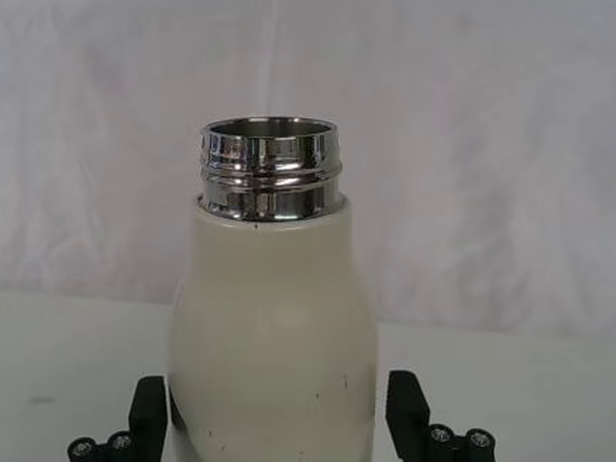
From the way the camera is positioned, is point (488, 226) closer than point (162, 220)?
Yes

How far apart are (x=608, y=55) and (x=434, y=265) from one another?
0.780 ft

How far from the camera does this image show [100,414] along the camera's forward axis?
1.253ft

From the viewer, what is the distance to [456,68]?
0.503 m

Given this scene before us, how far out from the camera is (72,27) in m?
0.535

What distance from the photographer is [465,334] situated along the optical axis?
500 millimetres

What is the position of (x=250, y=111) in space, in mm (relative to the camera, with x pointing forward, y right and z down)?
(535, -57, -116)

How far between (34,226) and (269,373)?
56.8cm

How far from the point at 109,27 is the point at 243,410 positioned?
0.494 metres

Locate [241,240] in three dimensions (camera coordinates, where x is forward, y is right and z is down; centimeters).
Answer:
(13.8, -1.7, 0.2)

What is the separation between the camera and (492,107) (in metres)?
0.511

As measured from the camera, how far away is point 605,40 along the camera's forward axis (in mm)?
482

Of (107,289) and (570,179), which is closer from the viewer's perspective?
(570,179)

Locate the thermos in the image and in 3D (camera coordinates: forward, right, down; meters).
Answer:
(274, 330), at (0.141, -0.009, 0.025)

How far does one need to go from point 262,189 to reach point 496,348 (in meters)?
0.398

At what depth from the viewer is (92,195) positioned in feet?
1.946

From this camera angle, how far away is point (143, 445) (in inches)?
5.90

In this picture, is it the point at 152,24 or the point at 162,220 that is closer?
the point at 152,24
